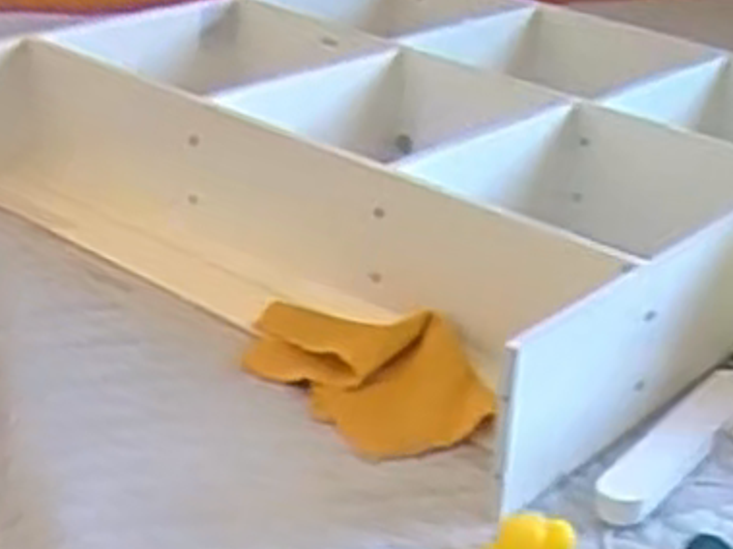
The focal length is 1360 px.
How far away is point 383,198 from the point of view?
119.9 centimetres

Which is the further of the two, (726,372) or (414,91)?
(414,91)

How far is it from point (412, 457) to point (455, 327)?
164 mm

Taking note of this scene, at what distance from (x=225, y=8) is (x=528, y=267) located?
68.7 centimetres

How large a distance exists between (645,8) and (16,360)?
1.478 m

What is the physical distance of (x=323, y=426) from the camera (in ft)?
3.578

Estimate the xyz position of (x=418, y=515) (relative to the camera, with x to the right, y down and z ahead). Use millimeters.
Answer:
(38, 172, 980)

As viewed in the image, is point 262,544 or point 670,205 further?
point 670,205

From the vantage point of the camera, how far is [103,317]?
1209mm

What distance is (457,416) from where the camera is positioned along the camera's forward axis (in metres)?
1.092

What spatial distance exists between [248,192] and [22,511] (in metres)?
0.414

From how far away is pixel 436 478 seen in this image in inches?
40.27

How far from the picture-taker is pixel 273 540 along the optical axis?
95.4 cm

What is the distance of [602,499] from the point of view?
982 millimetres

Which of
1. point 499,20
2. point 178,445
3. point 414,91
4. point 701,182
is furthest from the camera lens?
point 499,20

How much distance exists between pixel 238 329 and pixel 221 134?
199 mm

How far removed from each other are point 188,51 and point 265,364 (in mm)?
651

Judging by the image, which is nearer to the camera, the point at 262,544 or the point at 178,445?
the point at 262,544

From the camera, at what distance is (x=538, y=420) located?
1.124 metres

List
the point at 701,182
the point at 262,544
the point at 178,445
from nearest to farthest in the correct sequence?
the point at 262,544 → the point at 178,445 → the point at 701,182

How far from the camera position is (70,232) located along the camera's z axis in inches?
54.77

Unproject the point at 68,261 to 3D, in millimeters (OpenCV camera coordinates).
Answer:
(-277, -12, 1297)

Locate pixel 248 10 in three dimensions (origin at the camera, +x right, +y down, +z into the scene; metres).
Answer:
(-0.140, -0.314, 1.620)
